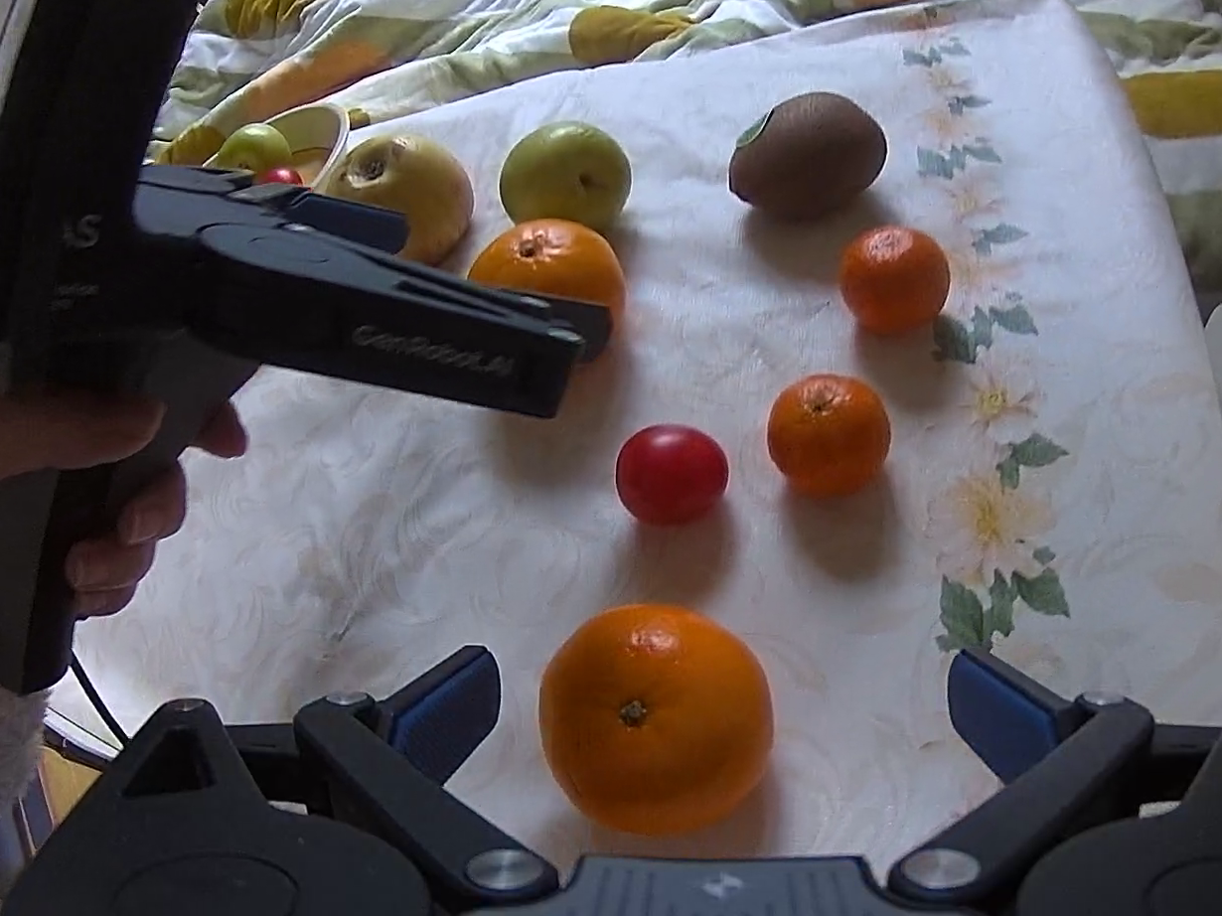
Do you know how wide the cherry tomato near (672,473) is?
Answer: Approximately 3.3 centimetres.
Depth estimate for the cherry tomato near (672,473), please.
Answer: I'd estimate 20.8 centimetres.
